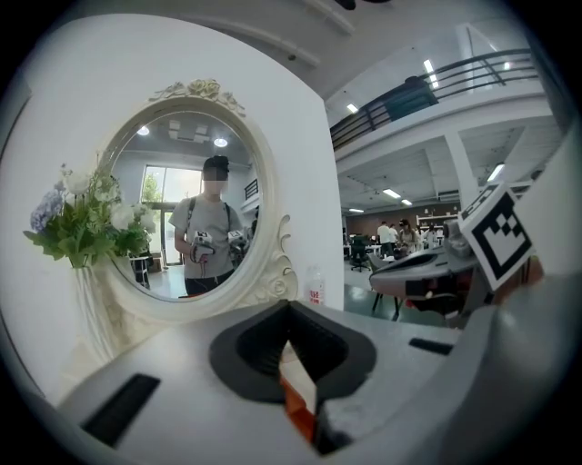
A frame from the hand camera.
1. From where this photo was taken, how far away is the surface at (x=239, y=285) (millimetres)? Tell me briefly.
The surface at (x=239, y=285) is at a depth of 333 millimetres.
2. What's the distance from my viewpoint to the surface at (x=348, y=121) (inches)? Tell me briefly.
From the viewpoint of this photo, the surface at (x=348, y=121) is 98 inches away.
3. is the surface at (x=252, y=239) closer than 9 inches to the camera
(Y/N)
N
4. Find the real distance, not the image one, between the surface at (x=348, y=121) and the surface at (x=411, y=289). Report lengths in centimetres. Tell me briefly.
distance from the surface at (x=348, y=121) to the surface at (x=411, y=289) is roughly 376 centimetres
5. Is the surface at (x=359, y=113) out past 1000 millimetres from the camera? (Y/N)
Y
